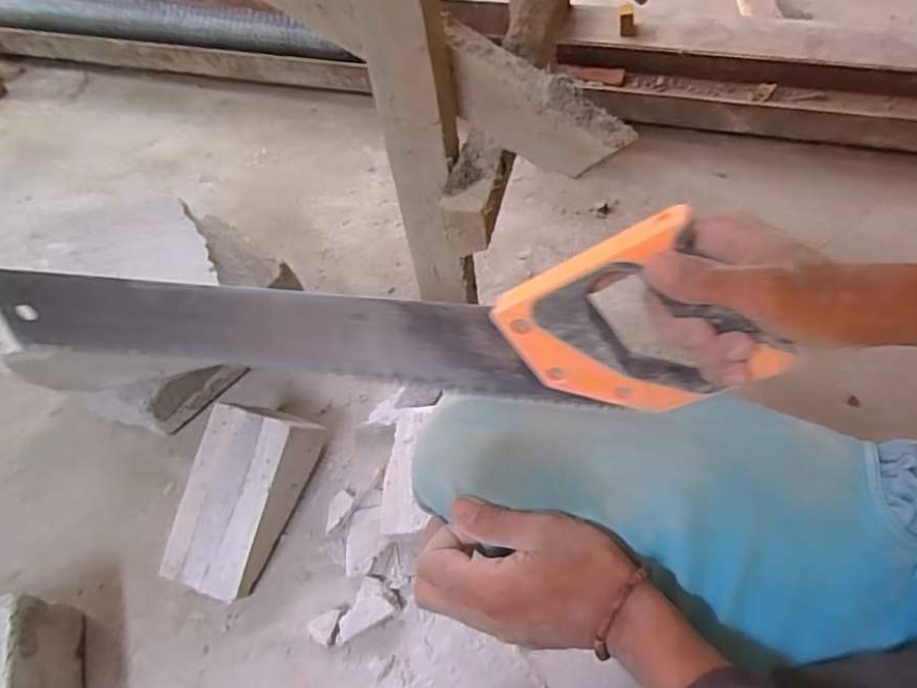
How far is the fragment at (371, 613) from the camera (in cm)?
66.9
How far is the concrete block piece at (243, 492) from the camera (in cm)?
70.7
